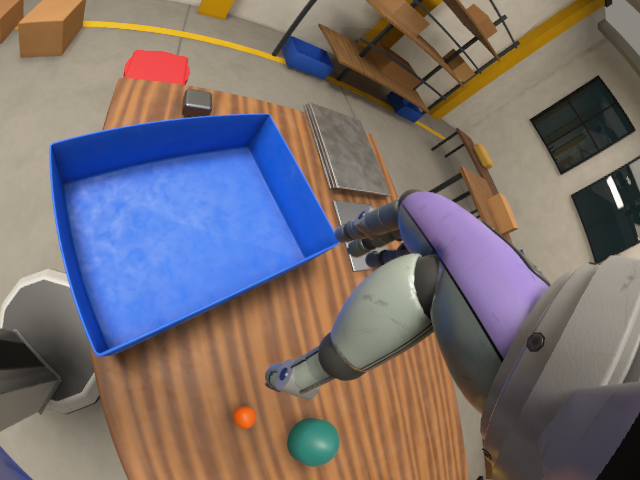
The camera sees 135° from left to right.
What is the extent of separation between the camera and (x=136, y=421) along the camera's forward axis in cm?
35.8

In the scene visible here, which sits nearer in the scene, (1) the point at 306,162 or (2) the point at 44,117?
(1) the point at 306,162

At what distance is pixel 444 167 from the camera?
14.137 ft

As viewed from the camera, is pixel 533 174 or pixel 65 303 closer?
pixel 65 303

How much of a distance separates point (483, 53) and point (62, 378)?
6.787 metres

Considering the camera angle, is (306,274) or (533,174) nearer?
(306,274)

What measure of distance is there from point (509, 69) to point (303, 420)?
7.102m

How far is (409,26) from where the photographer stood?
2.339 meters

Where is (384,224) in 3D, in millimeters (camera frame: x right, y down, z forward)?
(35, -8, 146)

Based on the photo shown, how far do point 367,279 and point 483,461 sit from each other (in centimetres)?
399.7

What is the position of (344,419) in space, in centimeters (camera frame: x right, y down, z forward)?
(6.6, 48.1, 61.8)

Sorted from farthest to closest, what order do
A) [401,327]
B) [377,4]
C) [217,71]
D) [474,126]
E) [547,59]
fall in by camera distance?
[474,126]
[547,59]
[377,4]
[217,71]
[401,327]

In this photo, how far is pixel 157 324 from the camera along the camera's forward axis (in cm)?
46.3

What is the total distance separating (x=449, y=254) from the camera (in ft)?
0.242

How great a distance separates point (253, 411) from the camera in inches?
18.75

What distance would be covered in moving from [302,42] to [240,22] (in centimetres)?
88.5

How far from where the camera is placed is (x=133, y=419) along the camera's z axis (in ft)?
1.168

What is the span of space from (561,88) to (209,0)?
7.652 meters

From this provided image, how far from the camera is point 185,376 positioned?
0.458 meters

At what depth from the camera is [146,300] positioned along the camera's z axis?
467mm

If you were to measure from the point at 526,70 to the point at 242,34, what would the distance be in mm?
6255

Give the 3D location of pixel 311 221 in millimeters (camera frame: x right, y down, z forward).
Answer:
(-21, -47, 683)

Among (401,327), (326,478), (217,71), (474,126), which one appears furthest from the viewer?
(474,126)
